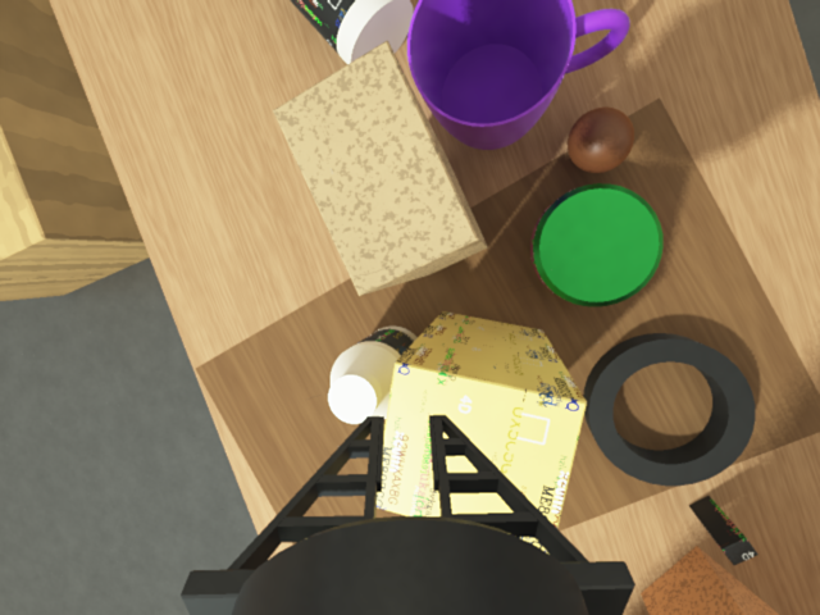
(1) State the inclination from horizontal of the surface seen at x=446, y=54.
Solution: Around 83 degrees
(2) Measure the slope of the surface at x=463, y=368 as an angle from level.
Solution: Around 90 degrees
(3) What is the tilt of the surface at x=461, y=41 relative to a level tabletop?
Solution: Around 82 degrees
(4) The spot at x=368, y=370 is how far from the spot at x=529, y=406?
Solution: Around 12 cm
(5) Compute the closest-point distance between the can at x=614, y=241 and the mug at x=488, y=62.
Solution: Around 5 cm
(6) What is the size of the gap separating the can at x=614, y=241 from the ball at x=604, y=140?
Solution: Around 1 cm
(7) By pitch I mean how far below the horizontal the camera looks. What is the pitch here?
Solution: Around 77 degrees
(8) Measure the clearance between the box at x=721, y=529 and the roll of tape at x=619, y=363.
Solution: Around 3 cm
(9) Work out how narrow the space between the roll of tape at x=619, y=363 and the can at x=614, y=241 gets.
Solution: Around 3 cm
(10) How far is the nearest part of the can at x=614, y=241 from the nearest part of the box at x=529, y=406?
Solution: Around 3 cm
